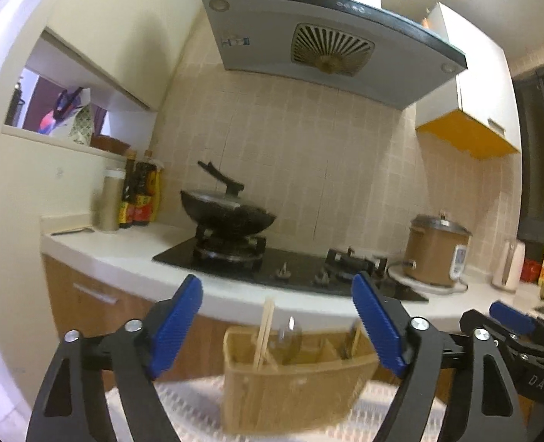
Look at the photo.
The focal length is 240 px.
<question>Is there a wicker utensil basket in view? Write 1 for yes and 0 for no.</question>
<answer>1</answer>
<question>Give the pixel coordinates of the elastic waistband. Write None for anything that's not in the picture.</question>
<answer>None</answer>
